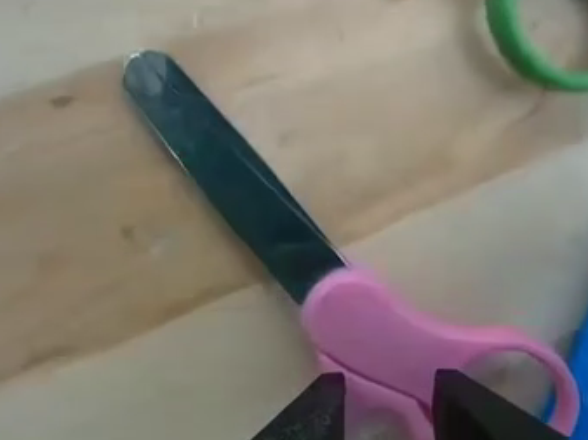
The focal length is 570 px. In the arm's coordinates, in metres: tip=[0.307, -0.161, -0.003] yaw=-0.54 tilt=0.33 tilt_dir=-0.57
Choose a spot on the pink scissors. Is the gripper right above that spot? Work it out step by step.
Pink scissors: pixel (350, 327)
Going straight down, the gripper lands at: (373, 375)
Gap right in the image ~ -0.004 m
Gap up in the image ~ 0.011 m
Image right, in the arm's axes = (cos(yaw), sin(yaw)) = (cos(-0.54), sin(-0.54)) = (0.858, -0.514)
Image up, in the arm's axes = (-sin(yaw), cos(yaw)) = (0.514, 0.858)
Move = gap right * image right + gap up * image up = -0.004 * (0.858, -0.514) + 0.011 * (0.514, 0.858) = (0.002, 0.011) m
Goal = tip + move = (0.307, -0.161) + (0.002, 0.011) = (0.309, -0.150) m
Distance to move = sqrt(0.002**2 + 0.011**2) = 0.011 m
Lined up (within 0.02 m)? 0.011 < 0.02, so yes
